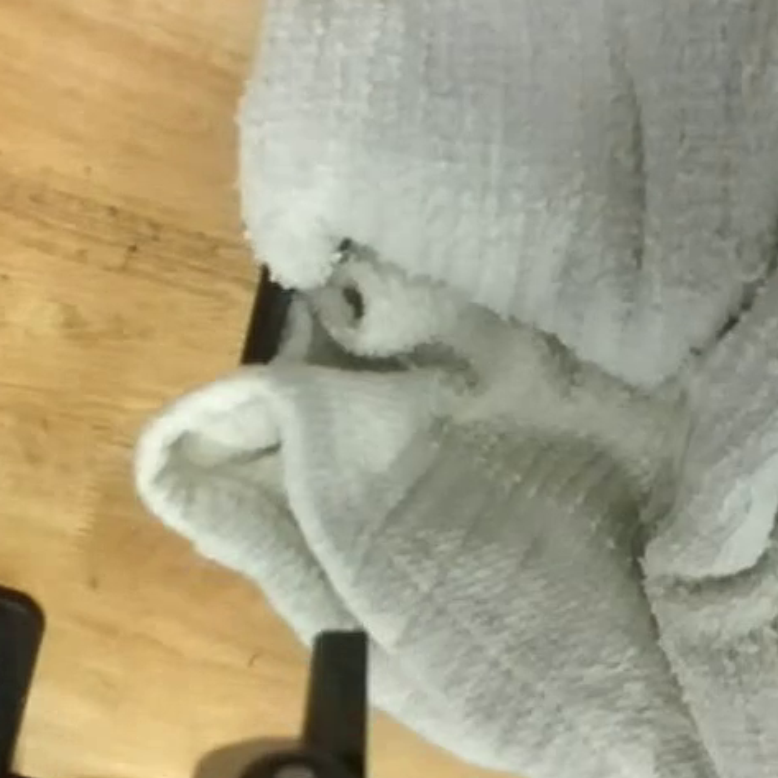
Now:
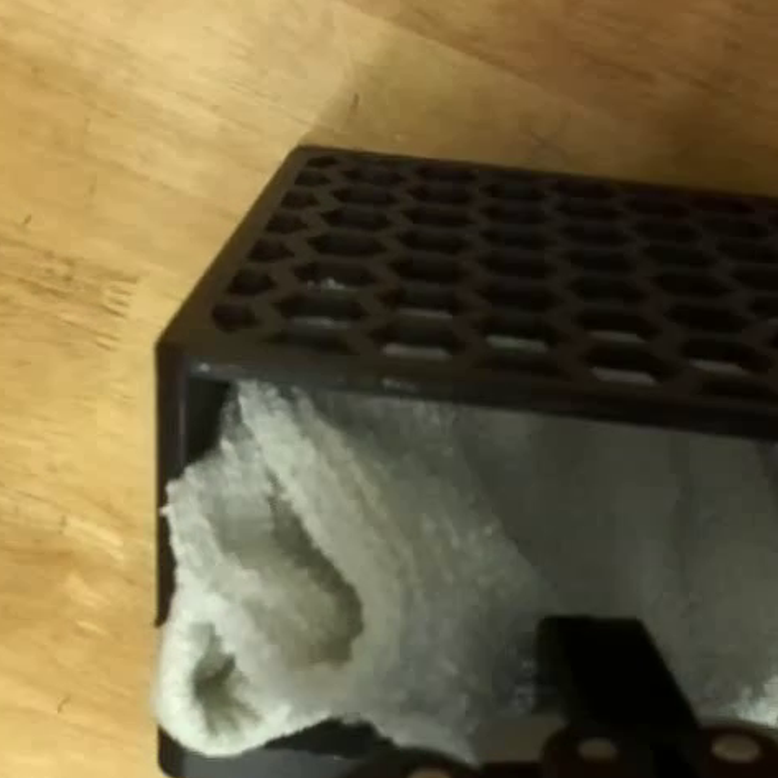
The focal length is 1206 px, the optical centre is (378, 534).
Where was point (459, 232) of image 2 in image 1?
hidden
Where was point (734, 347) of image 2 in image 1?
out of view
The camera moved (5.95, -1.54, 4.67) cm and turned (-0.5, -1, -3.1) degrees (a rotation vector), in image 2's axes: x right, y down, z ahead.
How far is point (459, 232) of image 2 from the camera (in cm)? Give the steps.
In image 1: hidden, so can't triangulate
Estimated depth ≈ 22.8 cm
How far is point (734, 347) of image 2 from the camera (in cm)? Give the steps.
In image 1: out of view, so can't triangulate
Estimated depth ≈ 19.0 cm
